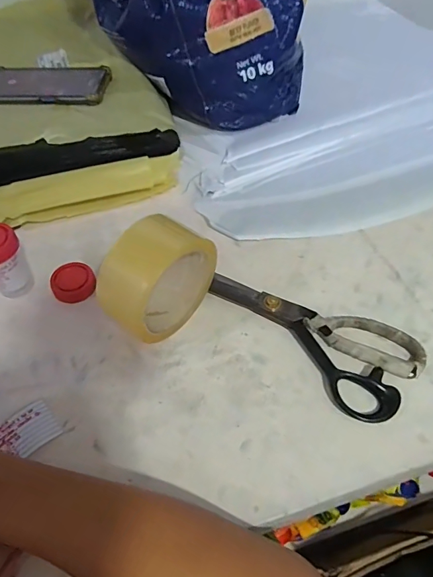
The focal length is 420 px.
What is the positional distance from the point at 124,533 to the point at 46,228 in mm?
346

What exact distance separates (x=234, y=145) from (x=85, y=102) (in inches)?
7.64

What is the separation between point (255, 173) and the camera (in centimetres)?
52.3

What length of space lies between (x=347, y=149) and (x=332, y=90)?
12.9 cm

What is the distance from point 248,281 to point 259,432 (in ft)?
0.495

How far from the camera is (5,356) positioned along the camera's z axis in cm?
37.2

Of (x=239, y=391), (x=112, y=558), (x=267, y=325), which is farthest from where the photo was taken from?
(x=267, y=325)

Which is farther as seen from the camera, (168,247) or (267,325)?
(267,325)

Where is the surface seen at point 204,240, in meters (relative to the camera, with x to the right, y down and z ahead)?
(-0.010, -0.039, 0.340)

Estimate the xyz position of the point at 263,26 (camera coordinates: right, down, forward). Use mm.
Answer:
(55, -312, 510)

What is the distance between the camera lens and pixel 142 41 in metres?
0.521

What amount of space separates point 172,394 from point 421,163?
41.7 cm

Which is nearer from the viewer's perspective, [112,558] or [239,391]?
[112,558]

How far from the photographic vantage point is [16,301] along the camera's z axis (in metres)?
0.408

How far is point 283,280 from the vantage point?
0.426 meters

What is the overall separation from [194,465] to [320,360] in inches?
5.42

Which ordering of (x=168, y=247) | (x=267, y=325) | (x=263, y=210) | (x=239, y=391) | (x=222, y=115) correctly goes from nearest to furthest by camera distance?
1. (x=168, y=247)
2. (x=239, y=391)
3. (x=267, y=325)
4. (x=263, y=210)
5. (x=222, y=115)

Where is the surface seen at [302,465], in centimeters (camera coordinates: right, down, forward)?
(6.5, 13.4, 31.4)

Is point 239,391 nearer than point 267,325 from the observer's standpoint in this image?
Yes

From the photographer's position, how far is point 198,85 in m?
0.521

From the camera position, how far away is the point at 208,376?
359 mm

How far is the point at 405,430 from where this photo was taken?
0.330 metres

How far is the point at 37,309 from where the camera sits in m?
0.403
